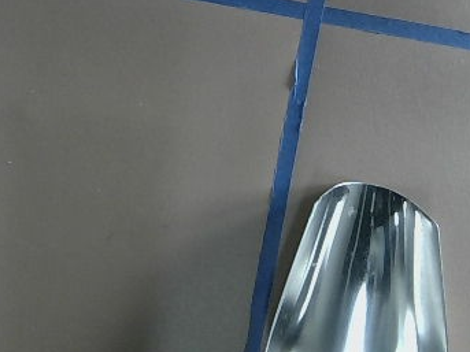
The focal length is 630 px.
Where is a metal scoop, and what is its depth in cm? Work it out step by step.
Pixel: (358, 344)
Opposite edges: (282, 297), (443, 297)
Size in pixels = 443 − 282 = 161 px
Physical size ≈ 9.1 cm
Distance from the camera = focal length × physical size / size in pixels = 630 × 9.1 / 161 = 35.6 cm
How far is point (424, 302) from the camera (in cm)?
35.3
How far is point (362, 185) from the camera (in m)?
0.366
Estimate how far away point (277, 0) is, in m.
0.370
